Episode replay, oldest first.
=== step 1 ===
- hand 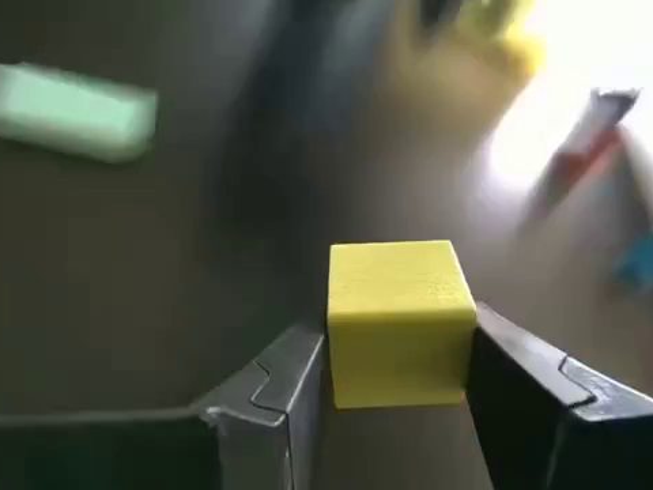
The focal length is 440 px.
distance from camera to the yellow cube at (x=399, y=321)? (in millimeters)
90
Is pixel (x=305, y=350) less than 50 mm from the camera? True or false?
false
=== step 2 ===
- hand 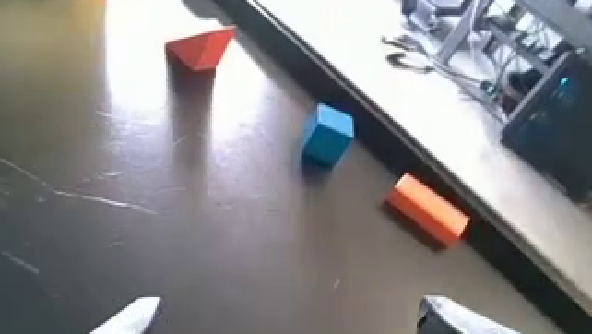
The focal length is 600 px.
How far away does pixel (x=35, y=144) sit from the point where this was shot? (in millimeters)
350
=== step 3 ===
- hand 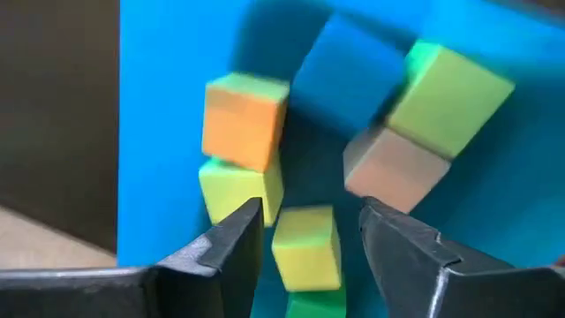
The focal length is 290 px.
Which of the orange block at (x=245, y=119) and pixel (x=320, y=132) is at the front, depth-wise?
orange block at (x=245, y=119)
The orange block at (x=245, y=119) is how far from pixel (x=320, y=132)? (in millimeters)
43
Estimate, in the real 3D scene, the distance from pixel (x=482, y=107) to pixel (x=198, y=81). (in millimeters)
120
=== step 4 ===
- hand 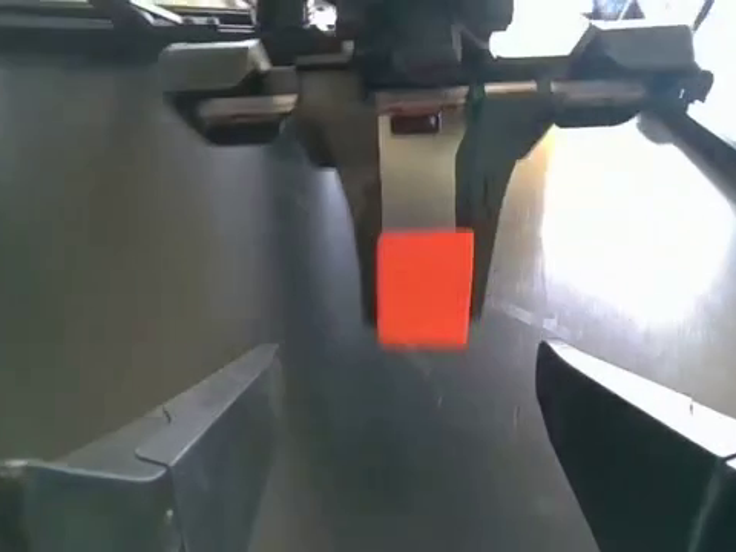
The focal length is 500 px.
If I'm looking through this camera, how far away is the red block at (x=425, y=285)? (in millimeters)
161
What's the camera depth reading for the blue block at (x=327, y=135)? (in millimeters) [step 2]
462
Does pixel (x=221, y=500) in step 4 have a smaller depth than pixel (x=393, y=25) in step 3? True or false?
true
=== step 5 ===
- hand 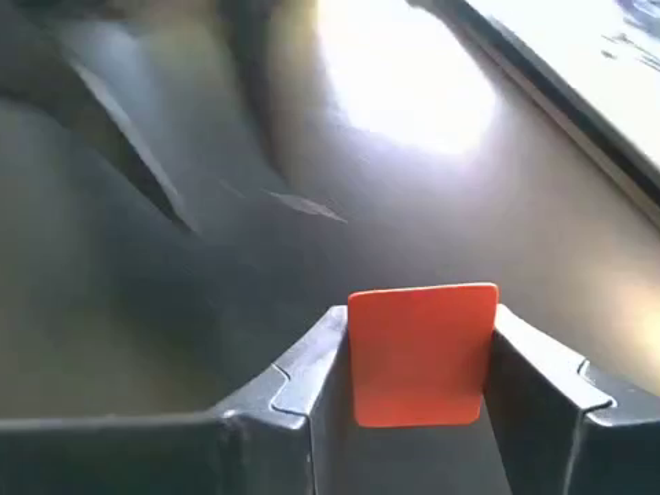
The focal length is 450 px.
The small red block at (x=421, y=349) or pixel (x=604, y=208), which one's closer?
small red block at (x=421, y=349)
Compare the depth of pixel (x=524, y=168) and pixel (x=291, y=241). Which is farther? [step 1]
pixel (x=524, y=168)
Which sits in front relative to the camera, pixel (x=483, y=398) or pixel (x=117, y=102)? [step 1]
pixel (x=483, y=398)
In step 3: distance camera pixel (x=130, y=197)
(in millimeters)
182
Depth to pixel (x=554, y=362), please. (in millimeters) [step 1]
70
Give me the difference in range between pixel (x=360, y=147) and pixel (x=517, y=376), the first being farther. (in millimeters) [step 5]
233
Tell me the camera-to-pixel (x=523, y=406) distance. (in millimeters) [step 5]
74
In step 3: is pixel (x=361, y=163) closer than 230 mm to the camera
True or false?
true
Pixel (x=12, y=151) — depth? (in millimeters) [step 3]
189
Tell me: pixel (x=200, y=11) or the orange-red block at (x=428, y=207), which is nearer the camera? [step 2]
orange-red block at (x=428, y=207)
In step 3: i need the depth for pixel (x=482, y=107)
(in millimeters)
101
